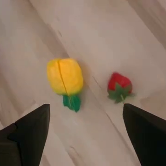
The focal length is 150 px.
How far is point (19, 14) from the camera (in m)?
0.263
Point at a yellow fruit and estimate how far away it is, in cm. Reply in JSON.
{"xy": [65, 77], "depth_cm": 19.3}
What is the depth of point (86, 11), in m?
0.223
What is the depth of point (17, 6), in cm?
26.4
